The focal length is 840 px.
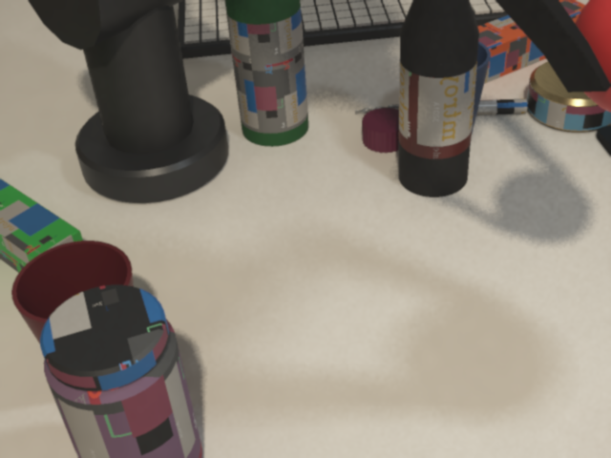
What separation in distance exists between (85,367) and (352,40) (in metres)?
0.60

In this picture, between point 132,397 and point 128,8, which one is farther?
point 128,8

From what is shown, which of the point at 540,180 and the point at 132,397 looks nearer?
the point at 132,397

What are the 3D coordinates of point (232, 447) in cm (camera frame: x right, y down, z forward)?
(-4.6, 13.8, 52.8)

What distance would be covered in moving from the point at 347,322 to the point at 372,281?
0.05 metres

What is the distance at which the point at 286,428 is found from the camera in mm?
536

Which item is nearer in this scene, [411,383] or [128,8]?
[411,383]

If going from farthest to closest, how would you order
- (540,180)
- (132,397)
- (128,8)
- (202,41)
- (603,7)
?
1. (202,41)
2. (540,180)
3. (128,8)
4. (132,397)
5. (603,7)

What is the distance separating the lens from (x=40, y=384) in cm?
57.7

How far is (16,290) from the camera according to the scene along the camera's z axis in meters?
0.53

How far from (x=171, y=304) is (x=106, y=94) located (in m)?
0.19

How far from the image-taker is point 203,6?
3.216 feet

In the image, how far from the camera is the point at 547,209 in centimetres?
68.7

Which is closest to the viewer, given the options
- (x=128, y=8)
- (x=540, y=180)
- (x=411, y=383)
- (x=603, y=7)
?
(x=603, y=7)

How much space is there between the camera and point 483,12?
92.8 centimetres

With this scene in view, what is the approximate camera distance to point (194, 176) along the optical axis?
2.369ft

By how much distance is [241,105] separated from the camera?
770mm

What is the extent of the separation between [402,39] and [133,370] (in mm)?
345

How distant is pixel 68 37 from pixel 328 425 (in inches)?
14.04

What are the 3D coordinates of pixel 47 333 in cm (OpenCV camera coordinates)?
(-13.5, 5.4, 43.6)

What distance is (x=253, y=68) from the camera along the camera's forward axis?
72.9 centimetres

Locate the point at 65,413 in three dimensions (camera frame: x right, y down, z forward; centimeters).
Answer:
(-12.7, 9.8, 44.2)

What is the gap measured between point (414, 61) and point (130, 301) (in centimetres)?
30.4
